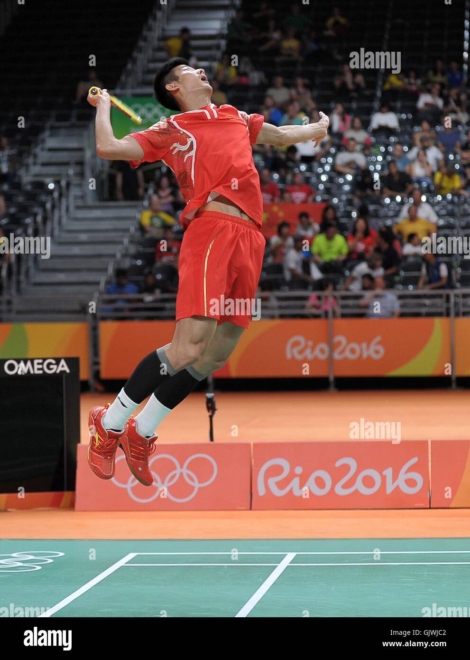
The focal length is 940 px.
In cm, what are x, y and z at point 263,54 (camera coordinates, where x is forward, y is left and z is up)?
(2194, -66, 642)

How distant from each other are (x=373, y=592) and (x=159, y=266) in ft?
36.7

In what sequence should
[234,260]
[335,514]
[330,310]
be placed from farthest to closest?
[330,310]
[335,514]
[234,260]

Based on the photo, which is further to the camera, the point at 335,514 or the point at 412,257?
the point at 412,257

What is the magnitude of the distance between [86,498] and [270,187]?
31.4ft

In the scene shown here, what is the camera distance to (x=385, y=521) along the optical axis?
8039 millimetres

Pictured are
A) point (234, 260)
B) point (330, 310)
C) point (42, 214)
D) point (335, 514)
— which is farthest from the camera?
point (42, 214)

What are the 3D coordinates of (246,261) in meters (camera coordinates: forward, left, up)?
(4.90, -0.06, 0.36)

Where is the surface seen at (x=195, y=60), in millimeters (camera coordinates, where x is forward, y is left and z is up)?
(21938, 919, 6287)

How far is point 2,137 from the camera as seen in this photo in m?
19.9

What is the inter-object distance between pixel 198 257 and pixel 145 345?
36.7ft

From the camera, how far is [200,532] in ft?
25.5

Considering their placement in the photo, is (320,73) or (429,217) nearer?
(429,217)

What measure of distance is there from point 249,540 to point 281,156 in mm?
11876

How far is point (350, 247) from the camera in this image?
16188 mm

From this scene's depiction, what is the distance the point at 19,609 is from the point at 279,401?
398 inches

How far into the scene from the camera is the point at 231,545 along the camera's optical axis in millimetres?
7188

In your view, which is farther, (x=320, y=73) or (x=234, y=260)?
(x=320, y=73)

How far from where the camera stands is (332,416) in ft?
42.5

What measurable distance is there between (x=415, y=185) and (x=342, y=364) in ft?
11.9

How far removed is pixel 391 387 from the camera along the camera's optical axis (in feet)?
53.8

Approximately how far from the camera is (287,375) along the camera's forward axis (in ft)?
52.2

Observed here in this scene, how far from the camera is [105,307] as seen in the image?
16312 millimetres
